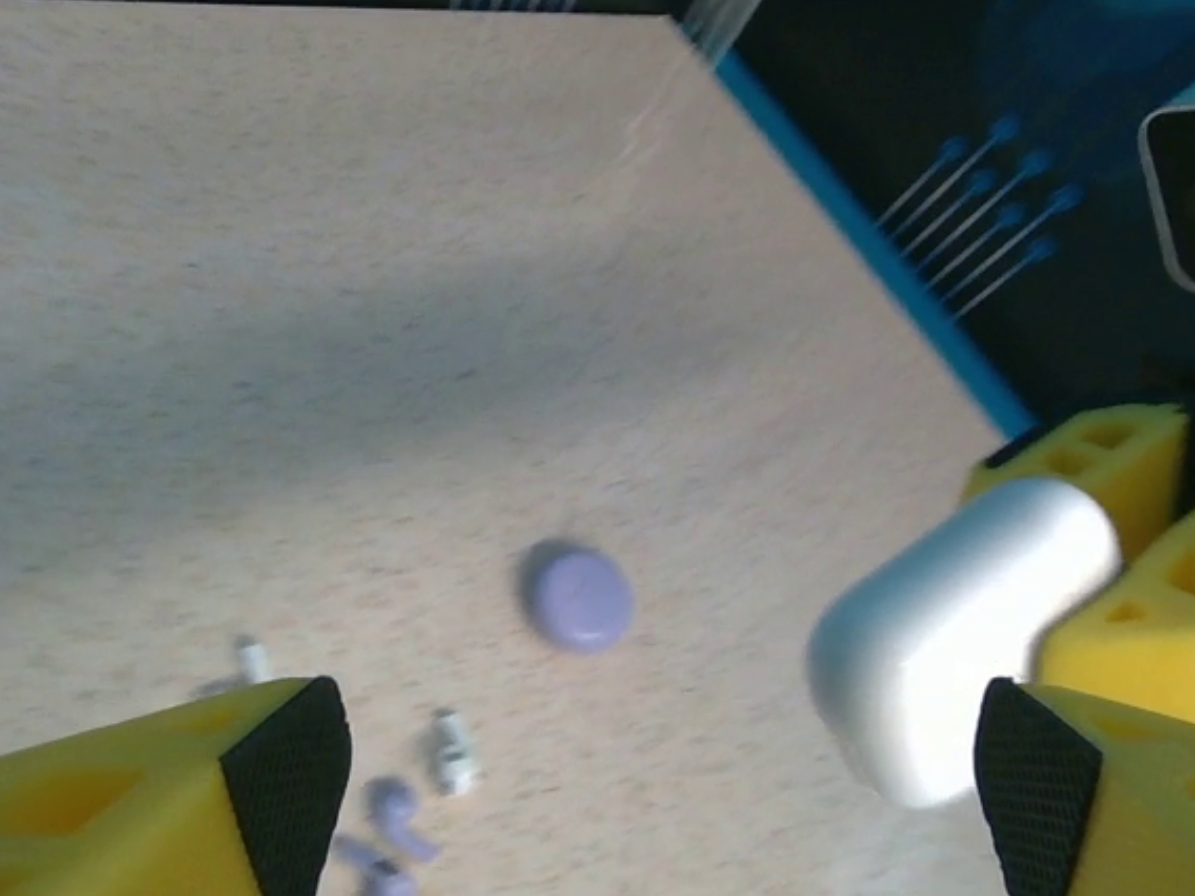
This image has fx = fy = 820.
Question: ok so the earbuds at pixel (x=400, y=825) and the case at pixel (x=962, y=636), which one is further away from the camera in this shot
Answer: earbuds

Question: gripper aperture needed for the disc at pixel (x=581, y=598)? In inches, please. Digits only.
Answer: 1.9

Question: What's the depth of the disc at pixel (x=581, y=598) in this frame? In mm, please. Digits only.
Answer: 374

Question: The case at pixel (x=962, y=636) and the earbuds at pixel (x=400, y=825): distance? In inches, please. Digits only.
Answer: 10.1

